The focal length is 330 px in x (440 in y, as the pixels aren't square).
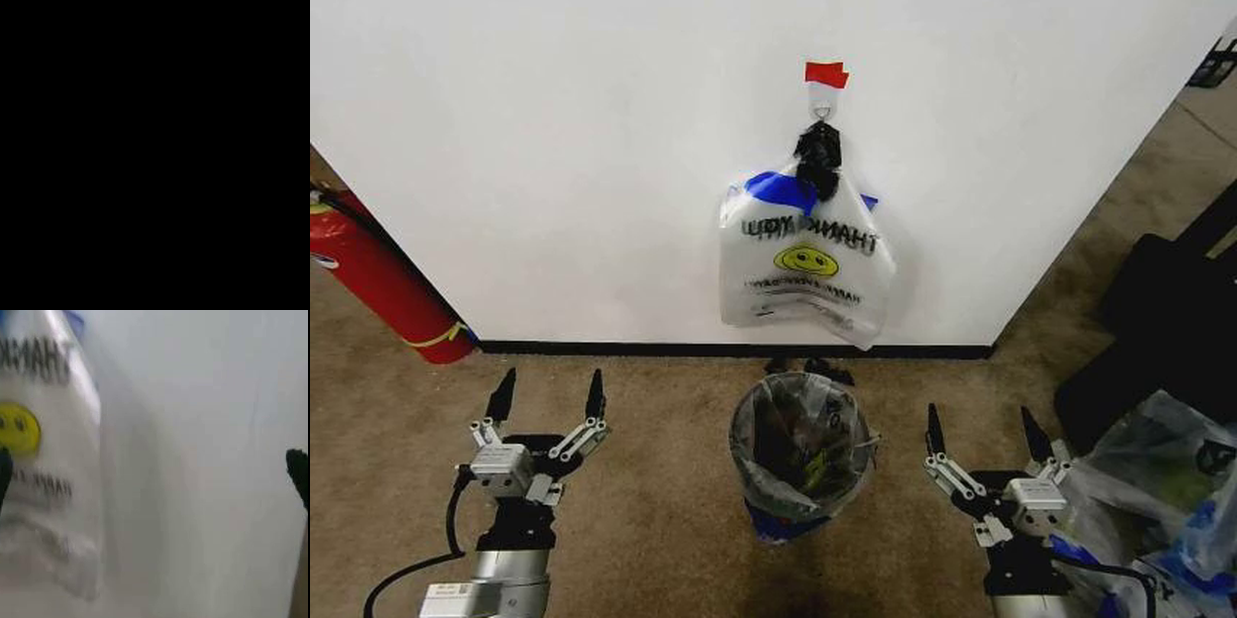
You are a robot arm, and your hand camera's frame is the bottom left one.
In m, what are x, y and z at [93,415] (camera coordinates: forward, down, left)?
(0.409, -0.046, 0.077)

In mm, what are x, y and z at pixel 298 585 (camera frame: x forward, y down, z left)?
(890, 231, -364)

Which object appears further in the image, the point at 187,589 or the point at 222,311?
the point at 187,589

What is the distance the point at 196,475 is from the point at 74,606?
0.292m

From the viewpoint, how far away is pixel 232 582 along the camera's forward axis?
2.094ft

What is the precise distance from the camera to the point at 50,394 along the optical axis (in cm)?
43.2

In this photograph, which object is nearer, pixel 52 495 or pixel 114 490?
pixel 52 495

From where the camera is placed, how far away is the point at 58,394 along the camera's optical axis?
42.5 cm

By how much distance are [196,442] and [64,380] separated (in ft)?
0.773

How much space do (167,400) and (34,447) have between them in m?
0.212

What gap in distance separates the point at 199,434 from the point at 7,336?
0.314 metres

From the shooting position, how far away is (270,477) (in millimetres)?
586

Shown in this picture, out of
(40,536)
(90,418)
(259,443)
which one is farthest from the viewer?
(259,443)

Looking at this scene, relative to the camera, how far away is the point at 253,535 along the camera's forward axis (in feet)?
2.020

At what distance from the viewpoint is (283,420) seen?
0.560m

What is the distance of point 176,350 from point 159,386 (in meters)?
0.047

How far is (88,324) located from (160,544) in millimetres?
308

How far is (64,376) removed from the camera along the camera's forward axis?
0.411 metres

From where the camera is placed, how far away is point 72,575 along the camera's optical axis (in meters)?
0.468

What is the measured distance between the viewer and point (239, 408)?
544 millimetres

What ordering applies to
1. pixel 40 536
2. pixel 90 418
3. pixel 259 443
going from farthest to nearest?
pixel 259 443 > pixel 40 536 > pixel 90 418

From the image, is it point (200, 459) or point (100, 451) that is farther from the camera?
point (200, 459)

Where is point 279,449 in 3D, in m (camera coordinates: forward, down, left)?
(0.573, -0.019, -0.205)
